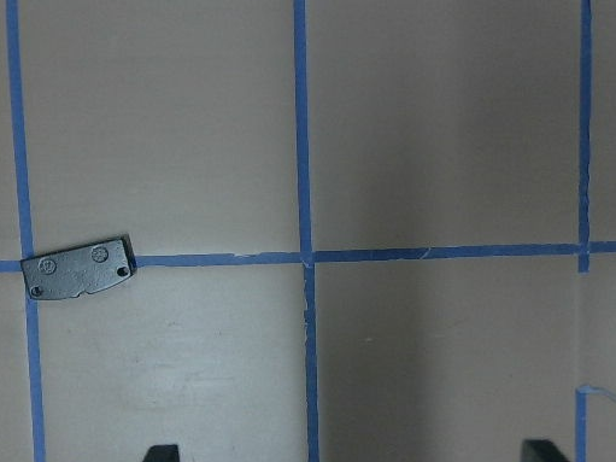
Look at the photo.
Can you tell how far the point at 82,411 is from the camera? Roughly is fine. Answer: Roughly 48 centimetres.
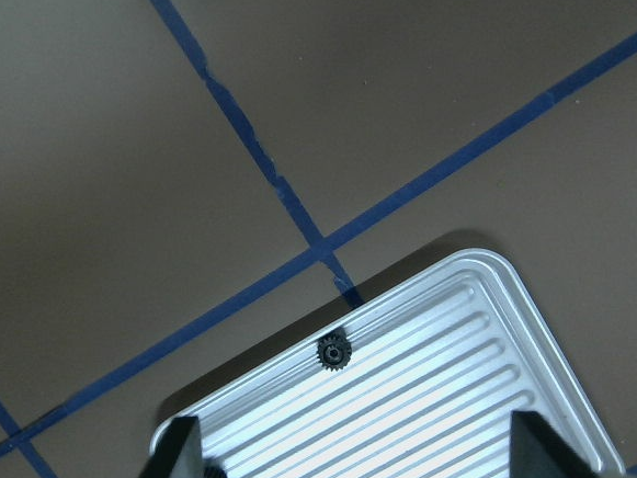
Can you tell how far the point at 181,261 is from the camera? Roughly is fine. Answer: Roughly 32 centimetres.
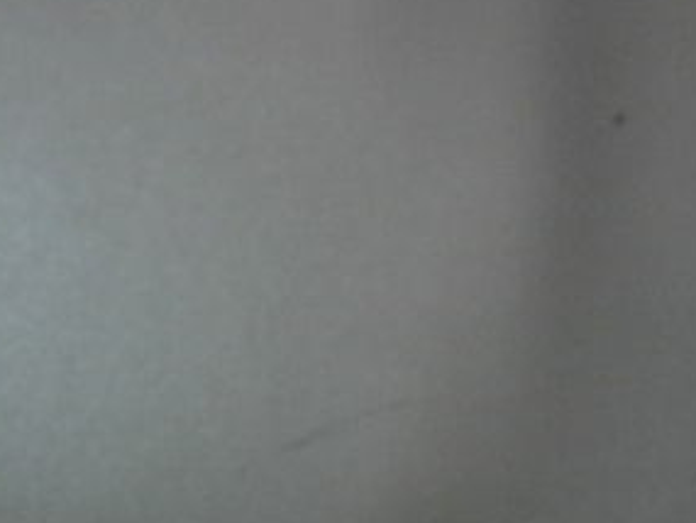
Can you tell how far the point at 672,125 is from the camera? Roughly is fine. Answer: Roughly 14 centimetres.
